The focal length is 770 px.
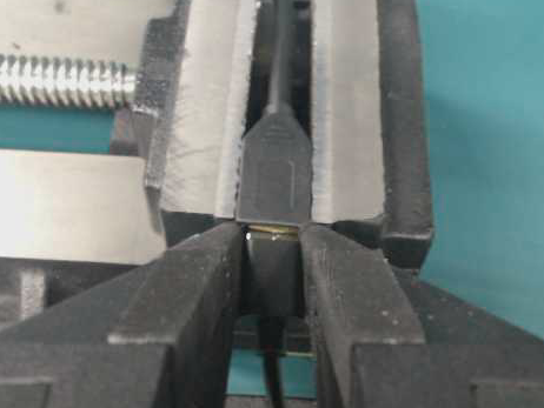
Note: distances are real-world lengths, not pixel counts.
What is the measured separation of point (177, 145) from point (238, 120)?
0.016m

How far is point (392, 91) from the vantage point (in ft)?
0.642

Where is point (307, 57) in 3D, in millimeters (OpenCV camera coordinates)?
(9, -38, 202)

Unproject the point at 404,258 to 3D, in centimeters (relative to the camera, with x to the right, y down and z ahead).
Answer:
(3.1, 1.3, 17.8)

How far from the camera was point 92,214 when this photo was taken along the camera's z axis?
19.2 cm

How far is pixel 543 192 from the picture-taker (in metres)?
0.237

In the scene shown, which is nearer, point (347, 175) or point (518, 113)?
point (347, 175)

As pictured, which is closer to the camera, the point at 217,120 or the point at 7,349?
the point at 7,349

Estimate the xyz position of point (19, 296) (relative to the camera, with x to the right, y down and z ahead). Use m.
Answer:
(-0.065, 0.024, 0.195)

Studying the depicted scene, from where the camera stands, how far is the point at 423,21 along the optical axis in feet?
0.893

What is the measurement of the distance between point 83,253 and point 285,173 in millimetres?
55

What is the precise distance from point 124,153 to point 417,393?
141 mm

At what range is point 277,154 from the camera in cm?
17.3

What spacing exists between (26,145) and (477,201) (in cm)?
13.7

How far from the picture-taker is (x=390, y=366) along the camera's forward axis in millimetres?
87

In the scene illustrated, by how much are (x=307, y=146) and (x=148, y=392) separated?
0.102m

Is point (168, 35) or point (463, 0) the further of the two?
point (463, 0)

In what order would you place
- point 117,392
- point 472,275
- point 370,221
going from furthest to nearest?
1. point 472,275
2. point 370,221
3. point 117,392

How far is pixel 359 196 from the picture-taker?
0.170m

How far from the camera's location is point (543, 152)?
0.245m

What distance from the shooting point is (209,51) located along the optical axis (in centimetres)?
19.0

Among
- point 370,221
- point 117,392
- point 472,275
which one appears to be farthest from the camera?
point 472,275

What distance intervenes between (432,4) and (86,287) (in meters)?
0.162
